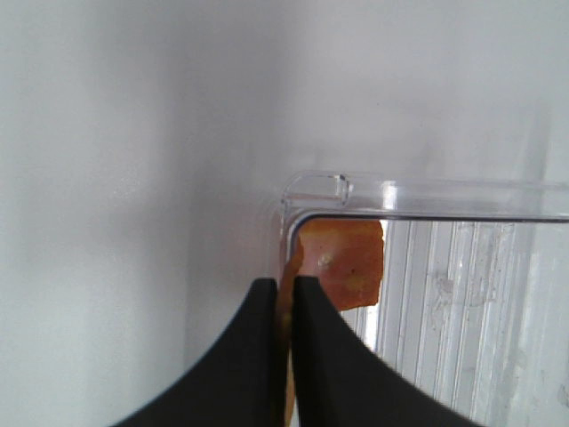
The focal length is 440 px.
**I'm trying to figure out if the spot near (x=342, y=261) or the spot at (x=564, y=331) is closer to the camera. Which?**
the spot near (x=342, y=261)

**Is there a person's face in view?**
No, there isn't.

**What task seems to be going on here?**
The gripper seems to be handling an orange-brown item at a clear container, either picking it up or putting it in.

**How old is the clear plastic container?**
The photo can't show how old the container is.

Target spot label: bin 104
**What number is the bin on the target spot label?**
Bin 104

